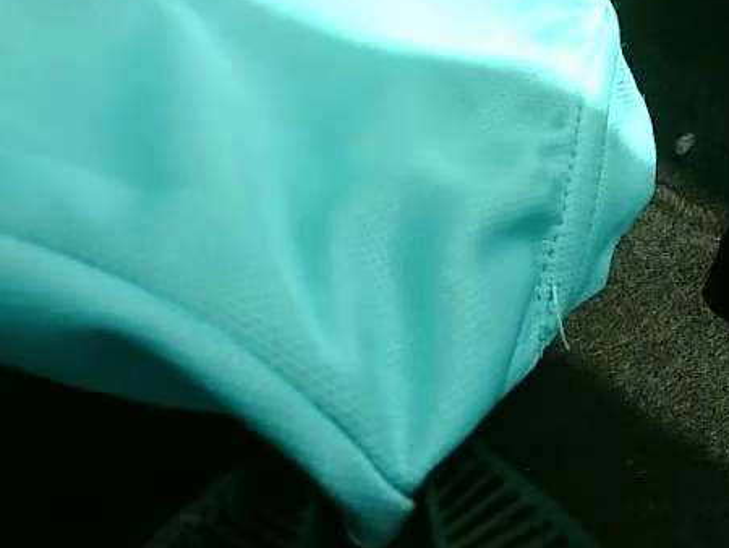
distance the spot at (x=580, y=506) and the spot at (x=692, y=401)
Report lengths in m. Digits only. 0.053
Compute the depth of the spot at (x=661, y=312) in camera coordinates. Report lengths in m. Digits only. 0.243
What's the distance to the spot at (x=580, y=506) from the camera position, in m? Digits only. 0.237
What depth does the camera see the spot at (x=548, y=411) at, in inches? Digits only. 9.3
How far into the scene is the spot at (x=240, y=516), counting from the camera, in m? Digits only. 0.101
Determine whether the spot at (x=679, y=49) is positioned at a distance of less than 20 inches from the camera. Yep.
